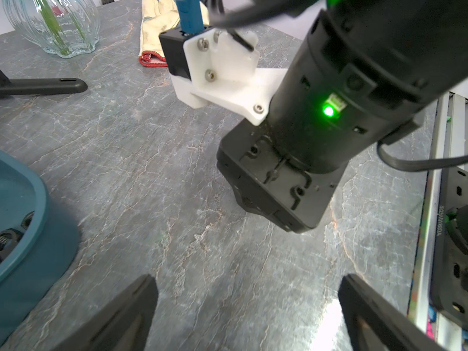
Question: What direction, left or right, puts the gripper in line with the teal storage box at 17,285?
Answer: left

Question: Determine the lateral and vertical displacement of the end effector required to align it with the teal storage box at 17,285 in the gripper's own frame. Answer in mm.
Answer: left by 148 and down by 31

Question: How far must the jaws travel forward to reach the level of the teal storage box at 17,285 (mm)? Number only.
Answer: 21

